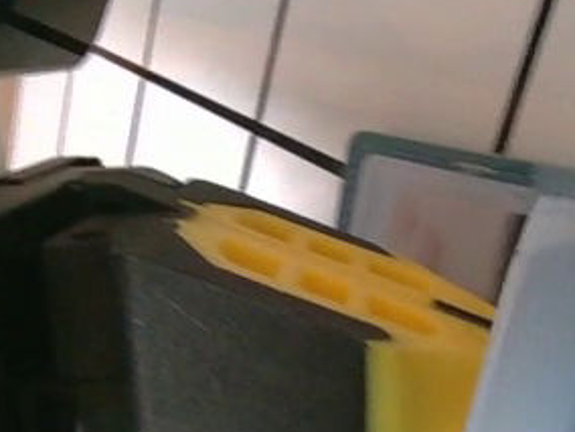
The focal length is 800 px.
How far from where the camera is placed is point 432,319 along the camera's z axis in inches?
4.58

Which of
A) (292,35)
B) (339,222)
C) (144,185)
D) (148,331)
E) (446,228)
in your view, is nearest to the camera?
(148,331)

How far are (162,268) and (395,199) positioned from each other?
0.102 metres

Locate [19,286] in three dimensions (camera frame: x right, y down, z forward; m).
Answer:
(-0.038, 0.010, 0.111)

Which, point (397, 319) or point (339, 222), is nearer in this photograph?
point (397, 319)

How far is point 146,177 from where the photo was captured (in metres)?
0.142

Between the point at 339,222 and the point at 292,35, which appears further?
the point at 292,35

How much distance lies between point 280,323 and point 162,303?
1.5 cm

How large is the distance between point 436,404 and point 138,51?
0.874ft

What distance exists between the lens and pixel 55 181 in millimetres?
130

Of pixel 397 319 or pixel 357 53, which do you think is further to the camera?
pixel 357 53

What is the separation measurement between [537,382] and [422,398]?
2.9 centimetres

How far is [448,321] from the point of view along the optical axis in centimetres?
11.8

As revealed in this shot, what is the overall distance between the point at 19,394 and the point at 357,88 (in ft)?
0.422

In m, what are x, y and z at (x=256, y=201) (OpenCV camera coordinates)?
(-0.006, -0.002, 0.149)

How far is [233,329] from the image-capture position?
10.2cm

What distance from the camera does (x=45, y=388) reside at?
11.3 centimetres

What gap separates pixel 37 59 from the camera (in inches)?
4.39

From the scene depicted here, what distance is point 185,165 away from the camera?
0.968 feet

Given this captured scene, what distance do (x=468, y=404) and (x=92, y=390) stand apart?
5.3 centimetres

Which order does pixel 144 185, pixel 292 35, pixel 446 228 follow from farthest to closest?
pixel 292 35 → pixel 446 228 → pixel 144 185

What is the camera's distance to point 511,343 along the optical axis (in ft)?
0.384

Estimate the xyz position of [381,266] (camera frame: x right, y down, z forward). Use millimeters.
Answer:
(16, 9, 137)
